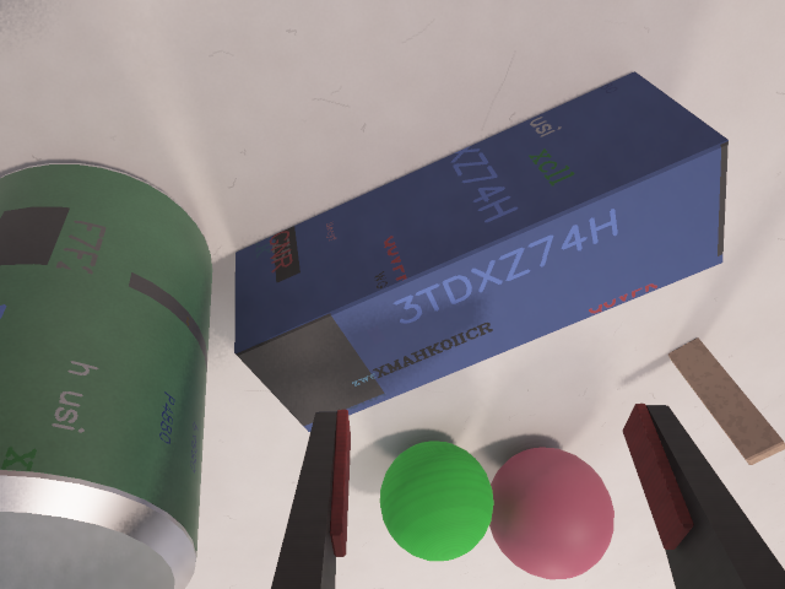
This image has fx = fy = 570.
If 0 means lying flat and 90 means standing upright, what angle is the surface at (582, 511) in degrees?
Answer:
62 degrees.
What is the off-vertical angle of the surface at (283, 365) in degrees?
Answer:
90 degrees.
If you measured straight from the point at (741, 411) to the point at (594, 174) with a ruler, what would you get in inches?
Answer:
6.6 inches.
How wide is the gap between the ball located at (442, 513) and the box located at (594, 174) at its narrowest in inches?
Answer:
3.5 inches.
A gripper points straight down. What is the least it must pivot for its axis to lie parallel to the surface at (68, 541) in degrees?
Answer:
90 degrees.
